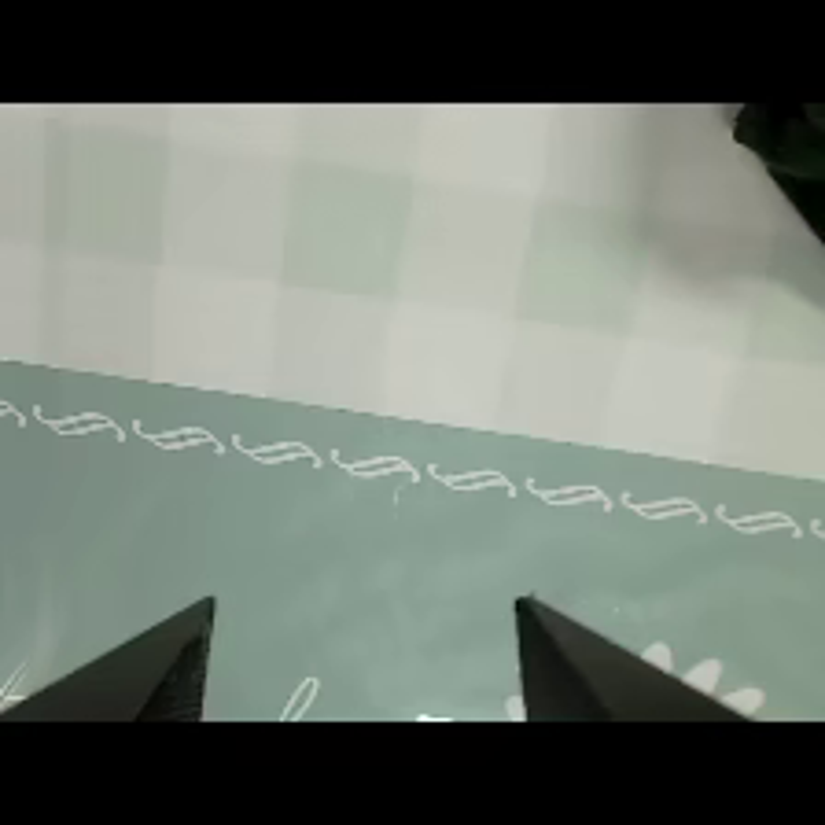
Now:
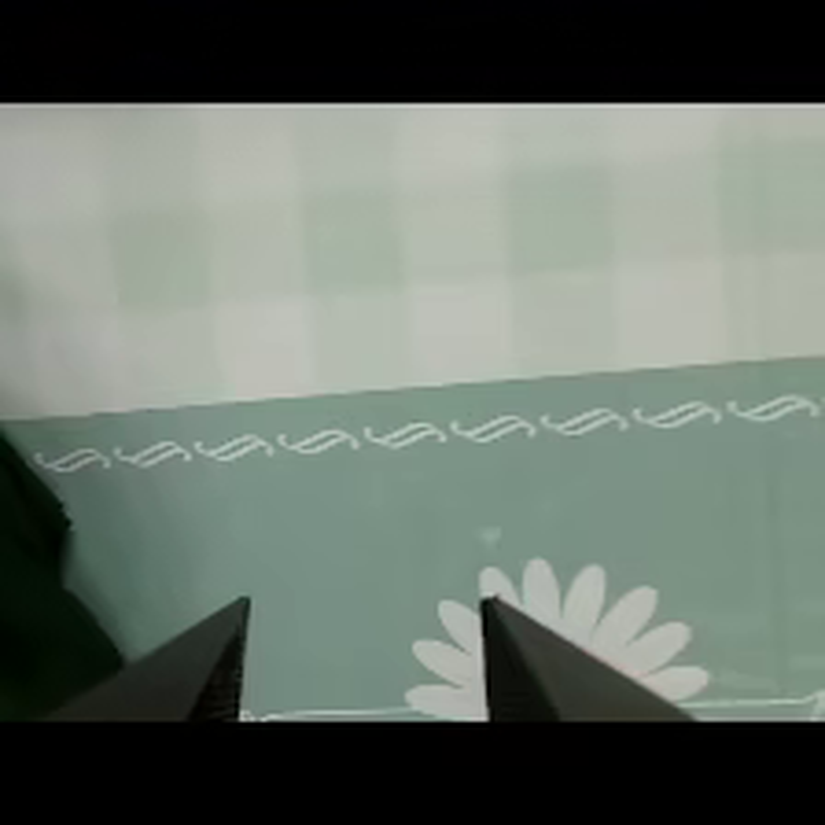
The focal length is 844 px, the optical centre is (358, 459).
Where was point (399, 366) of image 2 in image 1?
[583, 417]
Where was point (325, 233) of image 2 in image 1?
[544, 248]
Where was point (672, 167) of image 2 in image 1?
out of view
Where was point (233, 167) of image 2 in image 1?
[456, 138]
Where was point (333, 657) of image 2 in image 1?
[426, 694]
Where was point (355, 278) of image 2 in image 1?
[563, 308]
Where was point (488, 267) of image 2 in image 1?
[714, 331]
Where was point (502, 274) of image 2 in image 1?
[727, 343]
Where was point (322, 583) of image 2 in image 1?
[434, 622]
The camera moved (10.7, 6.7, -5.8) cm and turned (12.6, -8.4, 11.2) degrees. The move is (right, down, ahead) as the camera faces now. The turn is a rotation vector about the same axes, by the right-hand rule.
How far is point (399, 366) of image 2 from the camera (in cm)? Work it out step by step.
Match in image 1: (583, 417)
Lens distortion: small
Without the rotation = (583, 417) rotated by (-12.6, 8.4, -11.2) degrees = (729, 547)
Shift in x = 729 − 399 = 330 px
Pixels from centre = 729 − 358 = 371 px
Depth = (focal length × move right − pixels from centre × move ahead) / shift = (844 × 10.7 − 371 × (-5.8)) / 330 = (9030.8 − (-2151.8)) / 330 = 11182.6 / 330 = 33.9 cm
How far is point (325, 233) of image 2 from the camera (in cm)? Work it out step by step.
Match in image 1: (544, 248)
Lens distortion: small
Without the rotation = (544, 248) rotated by (-12.6, 8.4, -11.2) degrees = (642, 388)
Shift in x = 642 − 325 = 317 px
Pixels from centre = 642 − 358 = 284 px
Depth = (focal length × move right − pixels from centre × move ahead) / shift = (844 × 10.7 − 284 × (-5.8)) / 317 = (9030.8 − (-1647.2)) / 317 = 10678 / 317 = 33.7 cm
